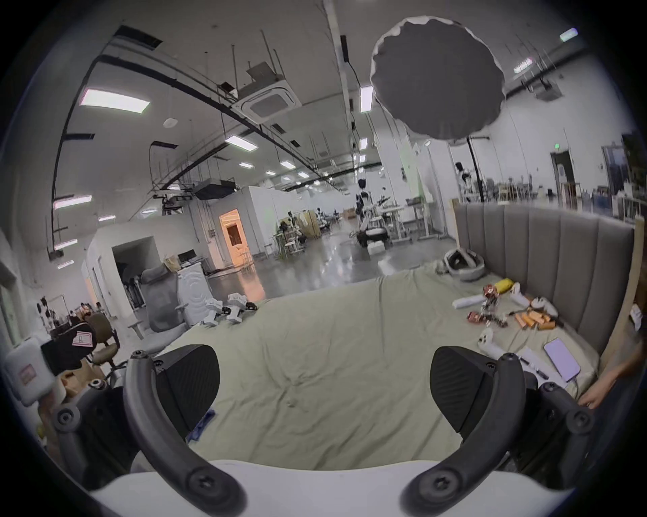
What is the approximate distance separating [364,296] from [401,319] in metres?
0.330

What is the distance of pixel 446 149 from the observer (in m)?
2.056

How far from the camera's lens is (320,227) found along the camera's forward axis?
7456mm

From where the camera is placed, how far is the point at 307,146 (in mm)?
7443

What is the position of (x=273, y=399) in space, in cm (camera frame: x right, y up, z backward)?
(-15.4, -43.1, -47.2)

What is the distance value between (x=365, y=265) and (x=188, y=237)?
7.366 meters

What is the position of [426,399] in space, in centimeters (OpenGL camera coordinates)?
(25.6, -34.8, -34.7)

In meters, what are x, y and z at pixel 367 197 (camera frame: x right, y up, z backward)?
(0.974, 1.384, -4.093)

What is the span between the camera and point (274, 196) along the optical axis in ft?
25.178

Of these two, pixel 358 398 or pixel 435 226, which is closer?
pixel 358 398

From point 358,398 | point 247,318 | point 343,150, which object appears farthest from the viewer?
point 343,150

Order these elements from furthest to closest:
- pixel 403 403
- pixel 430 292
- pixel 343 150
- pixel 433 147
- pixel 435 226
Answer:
pixel 343 150 → pixel 435 226 → pixel 433 147 → pixel 430 292 → pixel 403 403

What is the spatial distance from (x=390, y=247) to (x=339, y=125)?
6036 mm

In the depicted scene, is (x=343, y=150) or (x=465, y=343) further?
(x=343, y=150)

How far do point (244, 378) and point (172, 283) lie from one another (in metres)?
1.583

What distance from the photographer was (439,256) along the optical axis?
2505 millimetres

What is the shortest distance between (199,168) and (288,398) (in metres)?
8.682

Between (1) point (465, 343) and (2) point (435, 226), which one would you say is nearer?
(1) point (465, 343)

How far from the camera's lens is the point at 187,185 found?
244.55 inches

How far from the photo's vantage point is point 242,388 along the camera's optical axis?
1.743ft

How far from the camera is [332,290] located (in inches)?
48.92

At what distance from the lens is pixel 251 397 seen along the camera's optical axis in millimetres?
490

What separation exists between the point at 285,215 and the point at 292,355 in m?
7.534
